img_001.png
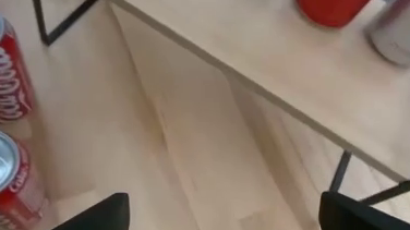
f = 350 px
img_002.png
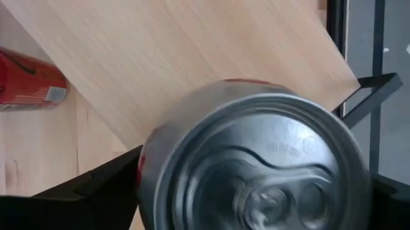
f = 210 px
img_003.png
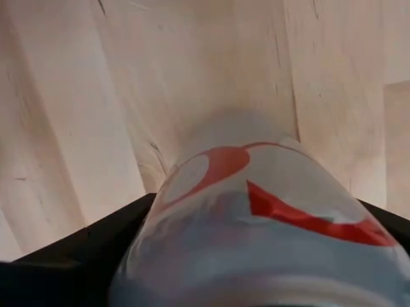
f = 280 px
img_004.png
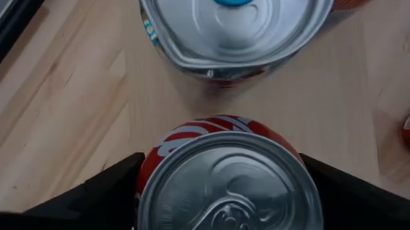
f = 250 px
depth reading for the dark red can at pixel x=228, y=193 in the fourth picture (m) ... 0.068
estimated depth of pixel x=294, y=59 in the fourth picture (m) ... 0.201
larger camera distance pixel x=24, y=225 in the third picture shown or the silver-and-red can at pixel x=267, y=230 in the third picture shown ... pixel x=24, y=225 in the third picture shown
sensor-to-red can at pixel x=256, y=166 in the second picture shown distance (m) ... 0.064
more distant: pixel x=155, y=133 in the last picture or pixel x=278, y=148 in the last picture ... pixel x=155, y=133 in the last picture
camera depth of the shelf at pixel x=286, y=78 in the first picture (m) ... 0.321
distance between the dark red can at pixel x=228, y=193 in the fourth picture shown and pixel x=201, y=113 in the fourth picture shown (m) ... 0.128
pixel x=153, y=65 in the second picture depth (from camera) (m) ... 0.167
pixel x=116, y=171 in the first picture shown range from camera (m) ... 0.388
